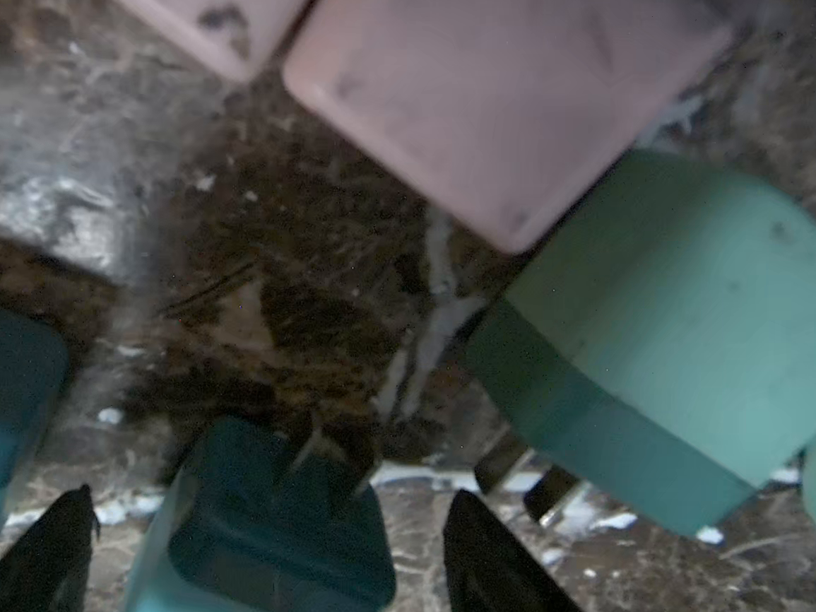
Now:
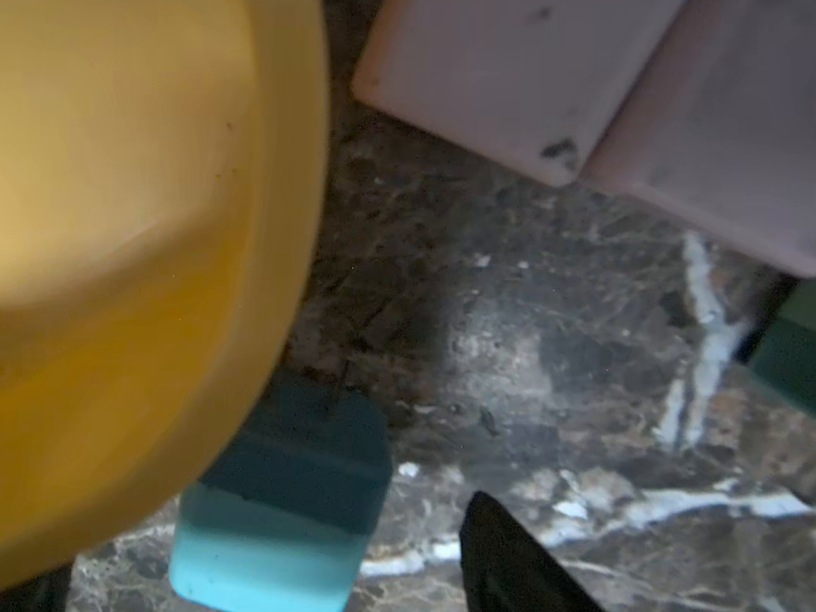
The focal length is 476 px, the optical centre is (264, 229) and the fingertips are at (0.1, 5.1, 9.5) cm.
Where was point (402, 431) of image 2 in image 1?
[102, 373]
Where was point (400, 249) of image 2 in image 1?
[104, 149]
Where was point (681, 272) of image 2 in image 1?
[420, 233]
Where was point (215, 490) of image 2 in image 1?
out of view
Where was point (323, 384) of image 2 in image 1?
out of view
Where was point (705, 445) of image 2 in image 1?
[419, 419]
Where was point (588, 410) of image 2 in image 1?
[308, 371]
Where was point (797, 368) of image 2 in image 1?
[496, 353]
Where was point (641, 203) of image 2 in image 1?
[329, 123]
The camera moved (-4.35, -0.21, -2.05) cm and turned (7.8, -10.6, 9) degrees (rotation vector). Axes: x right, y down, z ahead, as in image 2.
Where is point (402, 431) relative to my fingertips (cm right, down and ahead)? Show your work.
In image 1: (102, 373)
Lens distortion: small
Corrected for the turn = (102, 373) rotated by (-7.8, 10.6, -9) degrees = (219, 457)
Disparity in x = 219 - 402 = -183 px
Pixels from centre = 219 - 264 = -45 px
Depth = (focal length * move right - pixels from centre * move ahead) / disparity = (476 * (-4.35) - (-45) * (-2.05)) / (-183) = (-2070.6 - 92.25) / (-183) = -2162.85 / (-183) = 11.8 cm
Right of the camera ≈ 3.4 cm
Down from the camera ≈ 4.7 cm
From the fingertips = (right, down, depth) - fingertips = (3.4, 4.7, 11.8) - (0.1, 5.1, 9.5) = (3.3, -0.4, 2.3) cm
Would closing now pinch that exact spot? no
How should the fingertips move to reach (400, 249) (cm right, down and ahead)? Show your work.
In image 1: (104, 149)
Lens distortion: small
Corrected for the turn = (104, 149) rotated by (-7.8, 10.6, -9) degrees = (193, 234)
Disparity in x = 193 - 400 = -207 px
Pixels from centre = 193 - 264 = -71 px
Depth = (focal length * move right - pixels from centre * move ahead) / disparity = (476 * (-4.35) - (-71) * (-2.05)) / (-207) = (-2070.6 - 145.55) / (-207) = -2216.15 / (-207) = 10.7 cm
Right of the camera = (x - centre x) * depth / focal length = (400 - 264) * 10.7 / 476 = 3.1 cm
Down from the camera = (y - centre y) * depth / focal length = (249 - 229) * 10.7 / 476 = 0.4 cm
From the fingertips = (right, down, depth) - fingertips = (3.1, 0.4, 10.7) - (0.1, 5.1, 9.5) = (3.0, -4.7, 1.2) cm
Would closing now pinch that exact spot? no
